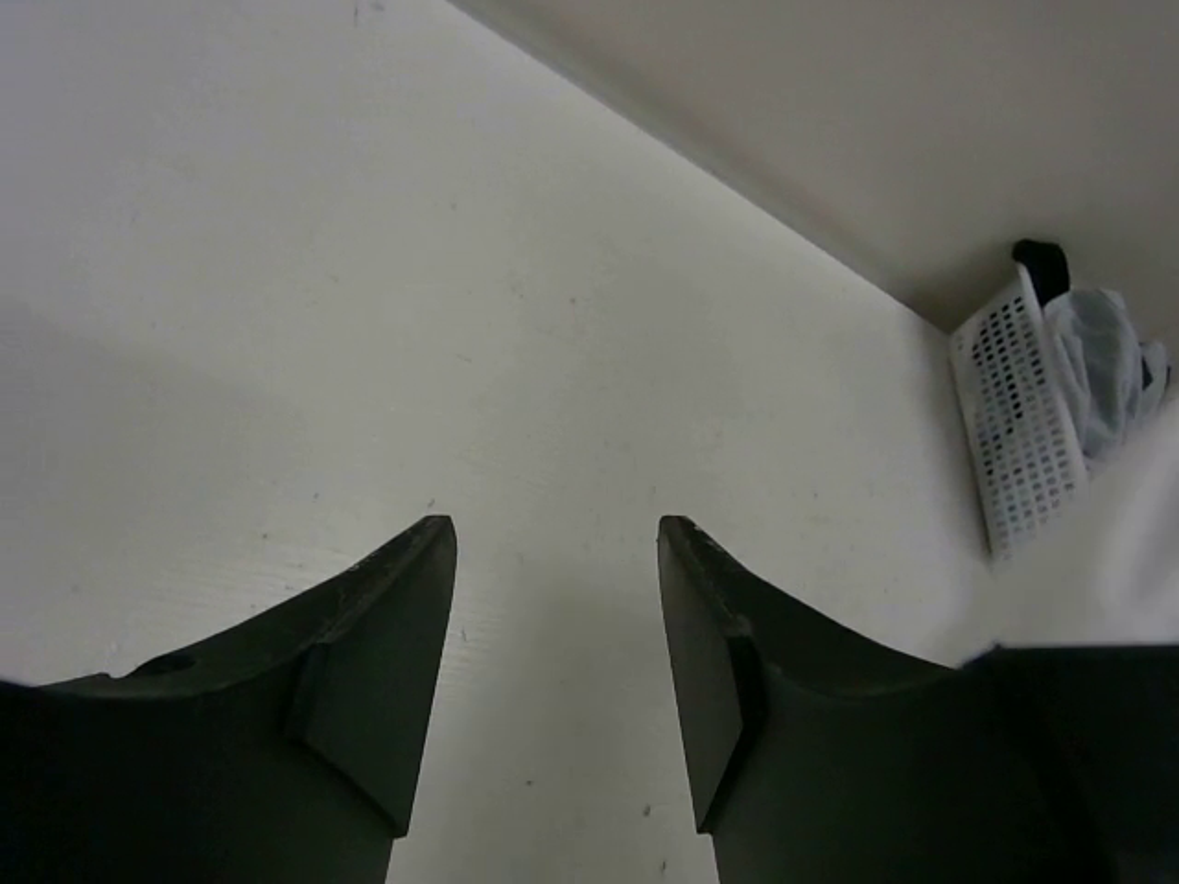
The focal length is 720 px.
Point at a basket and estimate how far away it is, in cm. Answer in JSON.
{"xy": [1025, 450], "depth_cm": 65.2}
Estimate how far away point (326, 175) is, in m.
0.381
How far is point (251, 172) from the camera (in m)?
0.356
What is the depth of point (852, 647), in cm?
7.9
